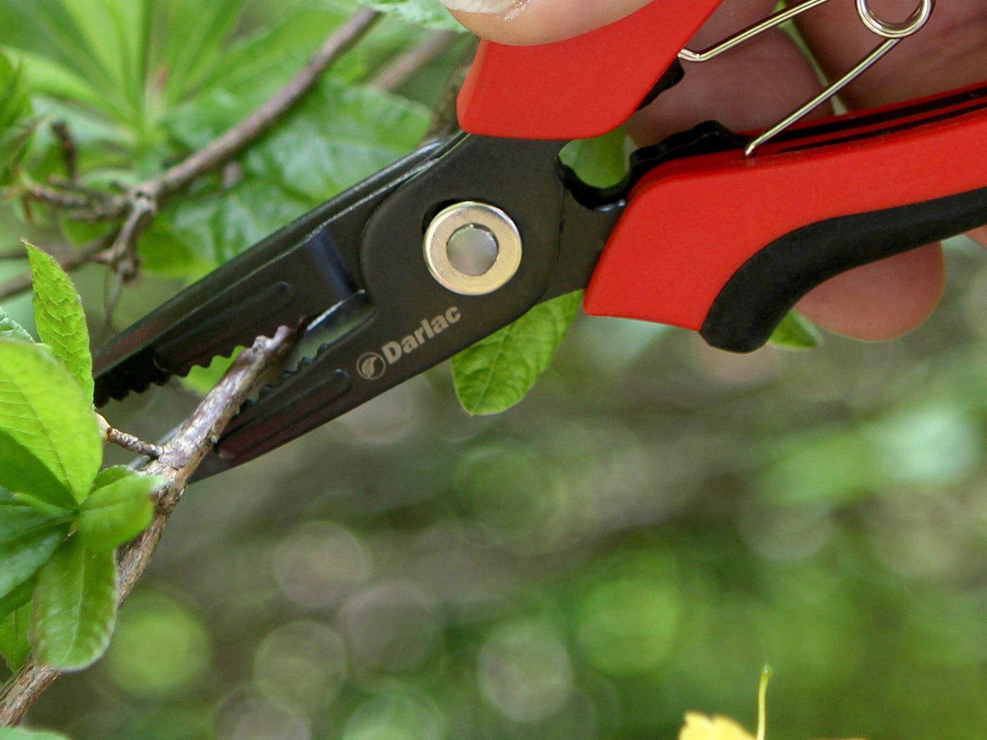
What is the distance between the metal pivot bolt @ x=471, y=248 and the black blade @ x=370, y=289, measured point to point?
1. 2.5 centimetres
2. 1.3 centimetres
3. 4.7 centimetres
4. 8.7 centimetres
2

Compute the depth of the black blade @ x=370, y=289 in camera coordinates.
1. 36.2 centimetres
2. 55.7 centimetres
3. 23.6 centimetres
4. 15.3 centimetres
3

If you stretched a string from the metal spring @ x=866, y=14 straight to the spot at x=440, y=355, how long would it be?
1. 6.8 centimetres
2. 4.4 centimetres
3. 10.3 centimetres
1

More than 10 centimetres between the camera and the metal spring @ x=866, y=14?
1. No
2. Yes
2

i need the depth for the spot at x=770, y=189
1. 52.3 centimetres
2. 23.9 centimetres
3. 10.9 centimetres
2

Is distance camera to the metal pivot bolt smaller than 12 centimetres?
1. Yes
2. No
2

